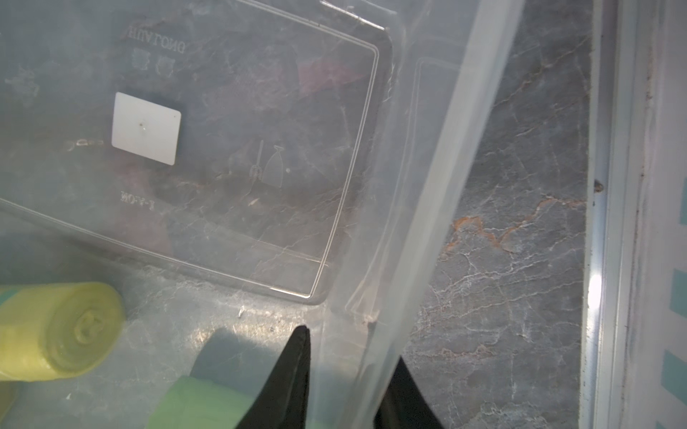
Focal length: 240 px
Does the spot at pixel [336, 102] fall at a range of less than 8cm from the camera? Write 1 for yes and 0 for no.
0

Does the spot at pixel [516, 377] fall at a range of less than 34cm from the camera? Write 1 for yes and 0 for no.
1

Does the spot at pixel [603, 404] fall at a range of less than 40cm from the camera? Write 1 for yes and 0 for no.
1

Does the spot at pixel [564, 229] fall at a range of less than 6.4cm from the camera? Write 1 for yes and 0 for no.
0

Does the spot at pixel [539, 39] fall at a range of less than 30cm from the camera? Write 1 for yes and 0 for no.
1

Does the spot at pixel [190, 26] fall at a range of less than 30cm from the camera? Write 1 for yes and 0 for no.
1

